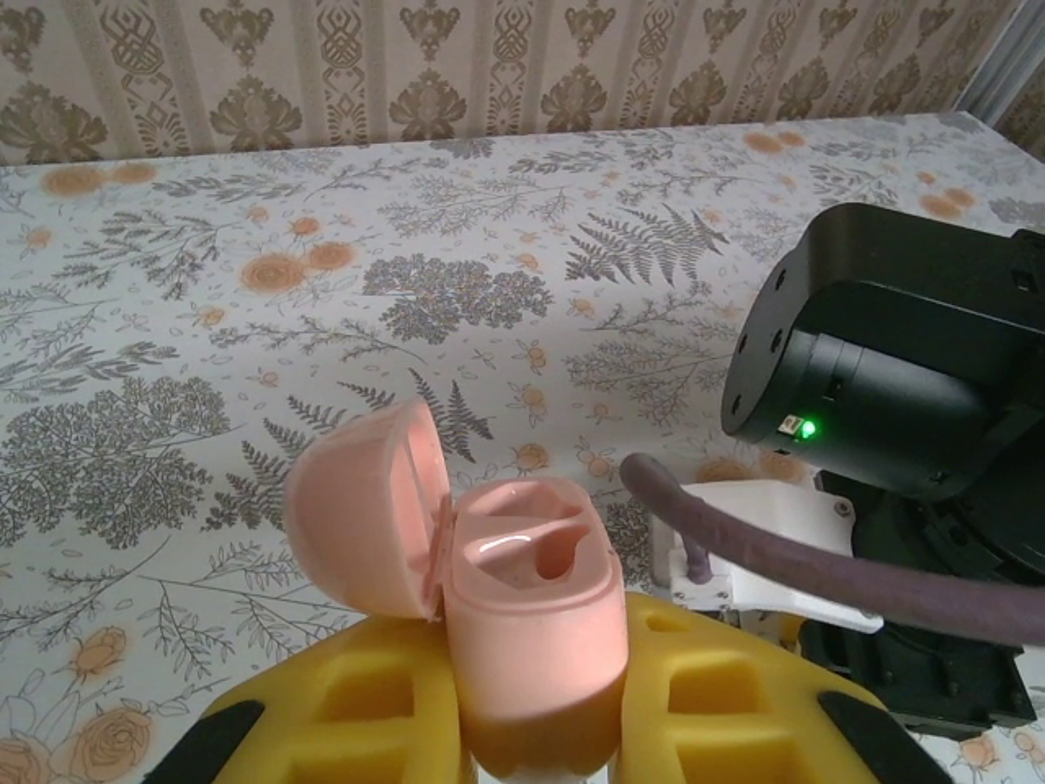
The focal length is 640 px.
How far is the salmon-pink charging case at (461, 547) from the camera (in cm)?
7.1
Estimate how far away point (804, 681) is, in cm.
6.4
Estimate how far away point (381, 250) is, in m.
0.46
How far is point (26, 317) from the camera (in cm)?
38.1
